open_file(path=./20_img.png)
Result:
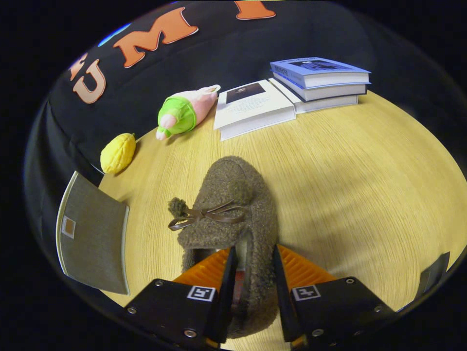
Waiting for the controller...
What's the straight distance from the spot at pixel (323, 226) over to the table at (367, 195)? 7.5 cm
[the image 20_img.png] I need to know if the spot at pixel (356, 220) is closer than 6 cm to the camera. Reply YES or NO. NO
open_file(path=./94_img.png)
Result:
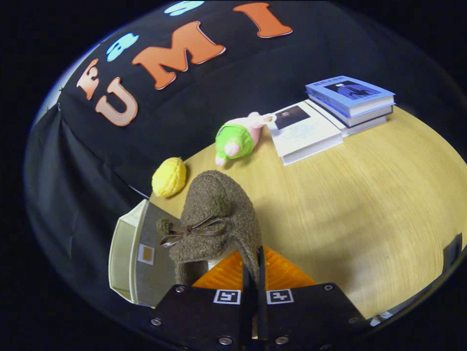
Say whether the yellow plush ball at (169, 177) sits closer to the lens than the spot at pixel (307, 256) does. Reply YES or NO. NO
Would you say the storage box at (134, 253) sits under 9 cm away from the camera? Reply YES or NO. NO
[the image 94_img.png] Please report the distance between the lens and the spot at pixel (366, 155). 25.8 cm
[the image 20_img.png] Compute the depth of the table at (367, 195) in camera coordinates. 14.4 cm
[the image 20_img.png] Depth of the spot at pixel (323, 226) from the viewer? 14.9 cm
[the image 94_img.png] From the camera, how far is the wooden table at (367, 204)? 19.9 cm
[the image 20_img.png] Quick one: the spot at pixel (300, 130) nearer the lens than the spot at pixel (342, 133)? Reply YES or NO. NO
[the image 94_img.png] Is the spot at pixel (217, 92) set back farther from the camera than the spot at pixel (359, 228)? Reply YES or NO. YES
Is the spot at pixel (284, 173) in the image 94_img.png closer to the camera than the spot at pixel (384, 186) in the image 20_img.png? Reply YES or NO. NO
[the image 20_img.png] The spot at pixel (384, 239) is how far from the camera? 10.0 cm
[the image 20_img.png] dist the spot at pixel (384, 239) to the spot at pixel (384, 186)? 8.3 cm
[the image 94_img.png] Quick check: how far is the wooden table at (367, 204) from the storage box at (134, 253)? 40.9 cm
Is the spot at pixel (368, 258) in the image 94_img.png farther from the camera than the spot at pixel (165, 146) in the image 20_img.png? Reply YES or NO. NO
